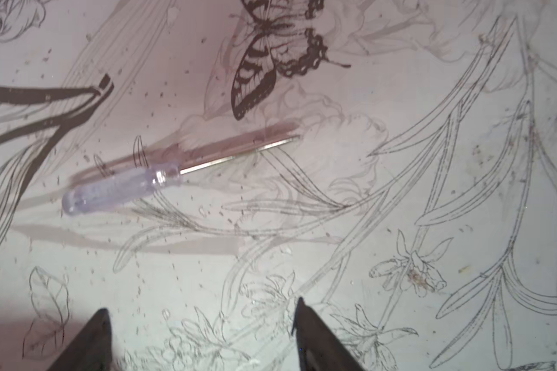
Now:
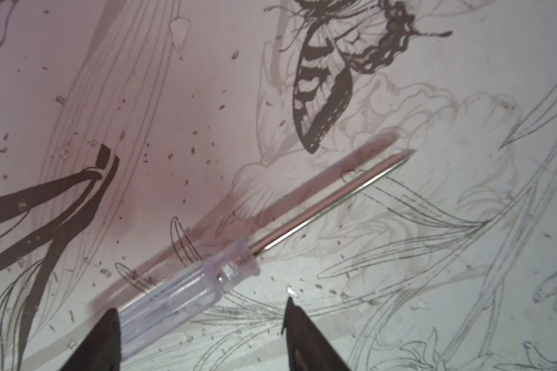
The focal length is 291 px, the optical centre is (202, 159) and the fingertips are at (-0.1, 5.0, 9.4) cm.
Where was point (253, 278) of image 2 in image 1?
[176, 189]
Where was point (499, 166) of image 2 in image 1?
[364, 169]
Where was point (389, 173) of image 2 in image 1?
[284, 147]
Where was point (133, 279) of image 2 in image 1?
[102, 169]
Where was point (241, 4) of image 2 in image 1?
[215, 8]
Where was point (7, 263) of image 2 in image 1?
[28, 132]
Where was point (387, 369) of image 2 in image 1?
[254, 290]
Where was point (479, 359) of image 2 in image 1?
[320, 305]
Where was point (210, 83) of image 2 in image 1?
[183, 53]
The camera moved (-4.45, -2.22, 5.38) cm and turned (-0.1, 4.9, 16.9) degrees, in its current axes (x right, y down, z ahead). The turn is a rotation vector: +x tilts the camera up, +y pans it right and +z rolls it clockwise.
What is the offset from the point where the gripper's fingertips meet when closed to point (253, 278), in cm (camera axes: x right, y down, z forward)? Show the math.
In image 1: (176, 189)
Lens distortion: small
Corrected for the turn = (176, 189) rotated by (0.1, -4.9, -16.9) degrees = (161, 199)
Disparity in x = 161 - 253 = -92 px
Pixels from centre = 161 - 202 = -41 px
Depth = (focal length * move right - pixels from centre * move ahead) / disparity = (291 * (-4.45) - (-41) * 5.38) / (-92) = (-1294.95 - (-220.58)) / (-92) = -1074.37 / (-92) = 11.7 cm
Right of the camera: about 2.0 cm
Down from the camera: about 4.4 cm
Offset = (right, down, depth) - fingertips = (2.0, 4.4, 11.7) - (-0.1, 5.0, 9.4) = (2.1, -0.6, 2.3) cm
If I closed now, would that point be between the fingertips? no
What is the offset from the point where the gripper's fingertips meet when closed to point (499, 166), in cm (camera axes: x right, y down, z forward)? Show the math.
In image 1: (364, 169)
Lens distortion: small
Corrected for the turn = (364, 169) rotated by (0.1, -4.9, -16.9) degrees = (329, 126)
Disparity in x = 329 - 499 = -170 px
Pixels from centre = 329 - 202 = 127 px
Depth = (focal length * move right - pixels from centre * move ahead) / disparity = (291 * (-4.45) - 127 * 5.38) / (-170) = (-1294.95 - 683.26) / (-170) = -1978.21 / (-170) = 11.6 cm
Right of the camera = (x - centre x) * depth / focal length = (499 - 202) * 11.6 / 291 = 11.8 cm
Down from the camera = (y - centre y) * depth / focal length = (166 - 159) * 11.6 / 291 = 0.3 cm
Offset = (right, down, depth) - fingertips = (11.8, 0.3, 11.6) - (-0.1, 5.0, 9.4) = (11.9, -4.7, 2.2) cm
If I closed now, would that point be between the fingertips? no
